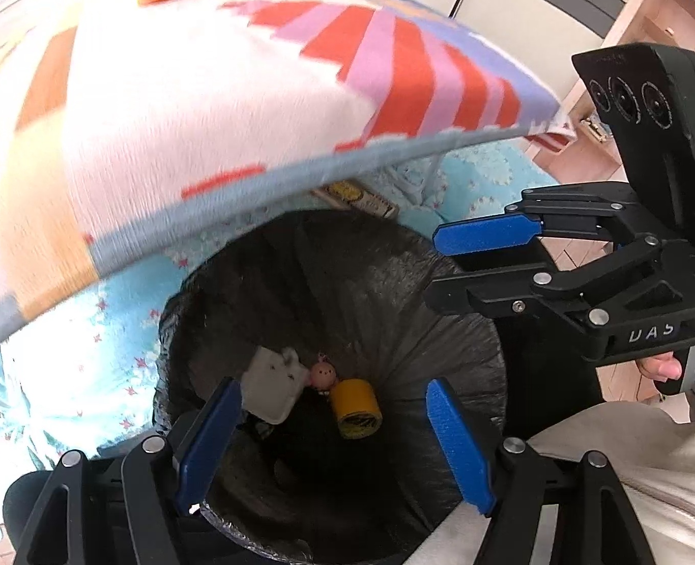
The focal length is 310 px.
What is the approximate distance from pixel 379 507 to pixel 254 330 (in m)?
0.166

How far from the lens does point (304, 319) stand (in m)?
0.266

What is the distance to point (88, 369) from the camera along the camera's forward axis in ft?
0.762

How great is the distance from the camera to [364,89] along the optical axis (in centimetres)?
10.6

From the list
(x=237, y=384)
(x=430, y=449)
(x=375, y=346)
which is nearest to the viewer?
(x=237, y=384)

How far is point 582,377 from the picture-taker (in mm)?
255

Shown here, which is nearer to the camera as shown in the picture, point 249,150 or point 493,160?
point 249,150

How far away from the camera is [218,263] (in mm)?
168

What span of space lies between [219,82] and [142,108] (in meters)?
0.028

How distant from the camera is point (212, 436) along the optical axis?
79 mm

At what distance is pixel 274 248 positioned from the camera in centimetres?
19.6

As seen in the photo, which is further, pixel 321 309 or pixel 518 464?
pixel 321 309

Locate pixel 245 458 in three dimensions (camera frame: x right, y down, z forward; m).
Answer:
(-0.076, 0.131, 0.198)

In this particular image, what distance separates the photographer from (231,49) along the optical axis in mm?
100

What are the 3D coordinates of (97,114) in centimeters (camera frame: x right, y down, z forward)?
(-8.0, -5.7, 6.6)

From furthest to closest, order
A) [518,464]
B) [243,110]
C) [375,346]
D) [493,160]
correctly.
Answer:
1. [493,160]
2. [375,346]
3. [243,110]
4. [518,464]

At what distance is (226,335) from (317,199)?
0.869 ft

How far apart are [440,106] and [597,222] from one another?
0.101 m

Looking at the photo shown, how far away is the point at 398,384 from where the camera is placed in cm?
27.9

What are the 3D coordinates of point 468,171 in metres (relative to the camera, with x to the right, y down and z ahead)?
(0.243, -0.225, 0.566)

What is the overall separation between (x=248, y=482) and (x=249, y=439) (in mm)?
47

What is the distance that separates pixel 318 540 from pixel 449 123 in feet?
0.820

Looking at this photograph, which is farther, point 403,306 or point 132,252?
point 403,306
